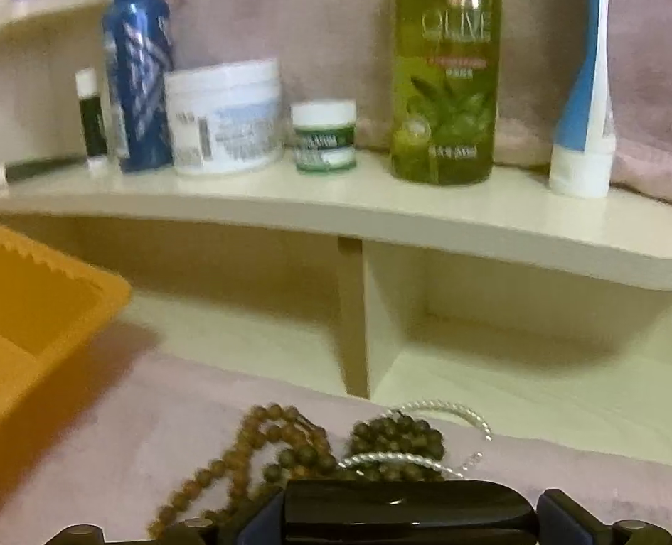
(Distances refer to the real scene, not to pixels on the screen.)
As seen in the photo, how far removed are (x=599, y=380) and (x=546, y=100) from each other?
14.8 cm

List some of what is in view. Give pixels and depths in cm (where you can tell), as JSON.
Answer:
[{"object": "white pearl strand", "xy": [459, 411]}, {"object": "blue spray bottle", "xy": [139, 57], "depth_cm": 28.0}, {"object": "glossy black bar-shaped hair clip", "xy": [409, 516]}, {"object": "cream shelf", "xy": [416, 221], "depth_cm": 20.6}]

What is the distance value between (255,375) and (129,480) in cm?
8.8

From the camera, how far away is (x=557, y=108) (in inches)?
9.09

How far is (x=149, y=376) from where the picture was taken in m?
0.28

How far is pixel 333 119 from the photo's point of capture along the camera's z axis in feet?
0.83

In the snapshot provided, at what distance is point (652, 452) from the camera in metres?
0.21

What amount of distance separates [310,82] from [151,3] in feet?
0.36

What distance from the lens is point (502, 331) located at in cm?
30.3

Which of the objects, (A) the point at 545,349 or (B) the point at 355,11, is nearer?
(B) the point at 355,11

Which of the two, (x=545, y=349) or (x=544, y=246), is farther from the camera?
(x=545, y=349)

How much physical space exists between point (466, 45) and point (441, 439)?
16.3 centimetres

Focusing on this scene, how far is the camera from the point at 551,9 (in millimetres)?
213

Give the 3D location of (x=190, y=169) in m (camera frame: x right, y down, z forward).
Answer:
(-0.076, -0.056, 0.274)

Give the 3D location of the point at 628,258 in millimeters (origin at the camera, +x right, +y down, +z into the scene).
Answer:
(102, -8, 171)

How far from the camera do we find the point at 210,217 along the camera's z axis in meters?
0.25

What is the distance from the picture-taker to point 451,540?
0.11m

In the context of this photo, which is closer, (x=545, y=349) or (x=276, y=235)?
(x=545, y=349)
